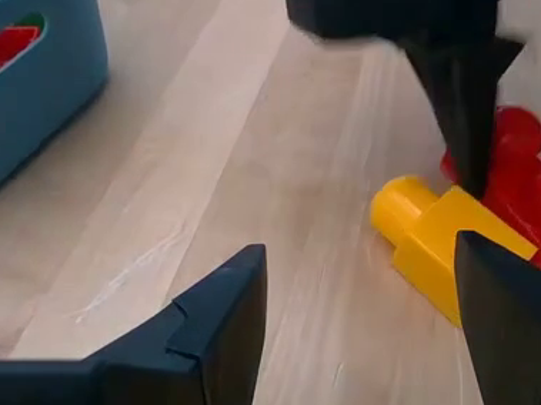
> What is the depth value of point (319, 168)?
21.6 cm
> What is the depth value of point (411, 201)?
17.9 cm
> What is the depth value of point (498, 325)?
7.7 cm
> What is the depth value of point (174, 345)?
6.4 cm
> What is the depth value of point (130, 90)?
24.3 cm
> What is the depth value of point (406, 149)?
22.0 cm
